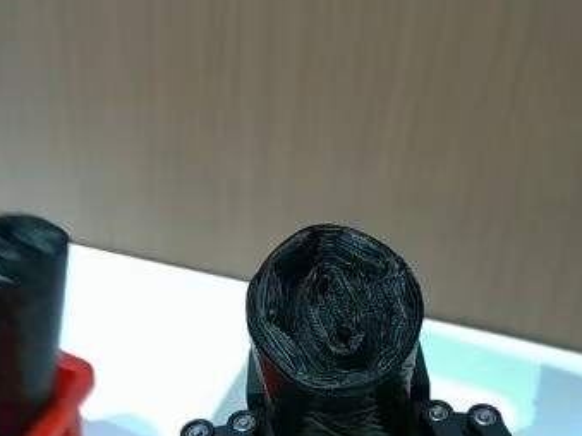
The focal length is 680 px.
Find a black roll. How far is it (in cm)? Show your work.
Location: (332, 301)
Opposite edges: (260, 370), (414, 357)
Size in pixels = √((414 - 260)² + (370 - 357)²) = 155 px
True size ≈ 2.9 cm
Distance = focal length × true size / size in pixels = 680 × 2.9 / 155 = 12.7 cm
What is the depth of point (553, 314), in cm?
50.8
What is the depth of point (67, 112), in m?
0.518
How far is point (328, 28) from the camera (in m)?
0.446
